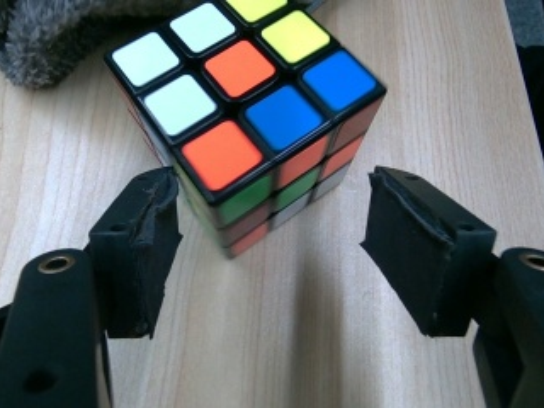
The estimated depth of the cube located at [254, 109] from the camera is 0.09 meters.
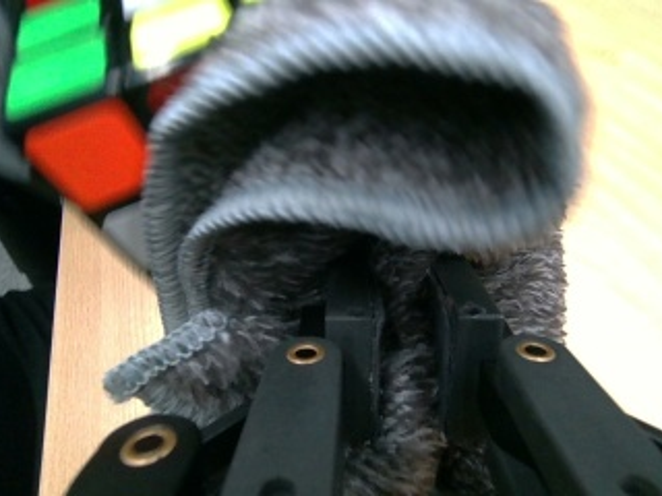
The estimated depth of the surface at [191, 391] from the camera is 0.09 meters.
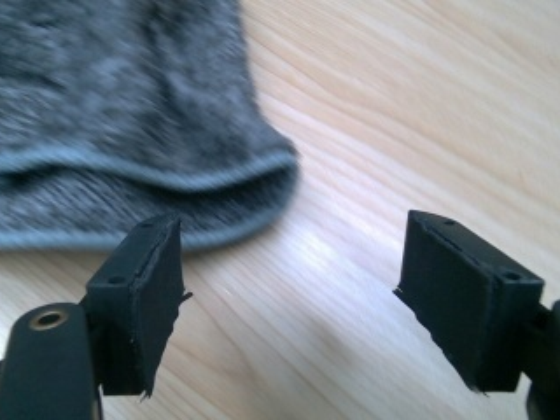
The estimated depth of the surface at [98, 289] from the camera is 0.06 meters.
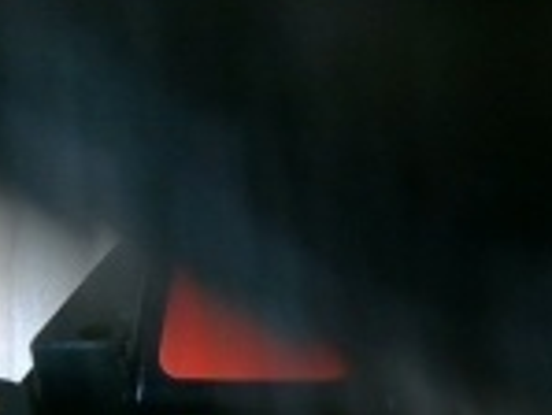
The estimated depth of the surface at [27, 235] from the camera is 0.19 meters.
